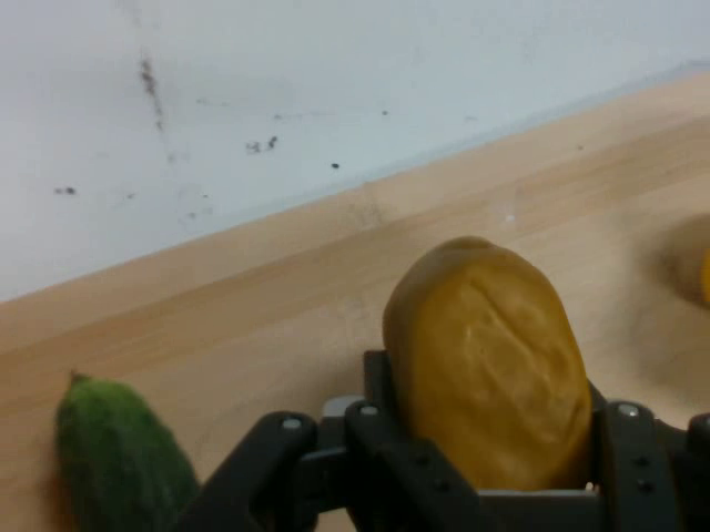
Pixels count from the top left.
Query: I need to know if the point at (32, 105) is closer than 200 mm to the camera. Format: JSON
Result: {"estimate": false}
Query: When you look at this picture and think about how far things are from the camera, which would you say is nearer, the point at (143, 418) or the point at (553, 510)? Format: JSON
Result: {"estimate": "point at (553, 510)"}
Query: Is the point at (317, 337) more than 600 mm from where the picture was taken? Format: JSON
Result: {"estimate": false}
Query: Estimate how far from the lens the point at (366, 242) is. Report lengths in mm. Format: JSON
Result: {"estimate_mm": 289}
Query: In terms of depth, which comes first from the camera: the point at (514, 474) or the point at (511, 64)? Format: JSON
Result: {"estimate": "point at (514, 474)"}
Query: Taking depth into account, what's the distance between the point at (143, 418) and the point at (32, 105)? Report lengths in mm. Format: JSON
Result: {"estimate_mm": 165}
Query: Distance between the point at (511, 64) and the point at (514, 474) please
Report lengths in mm. Format: JSON
Result: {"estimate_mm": 241}
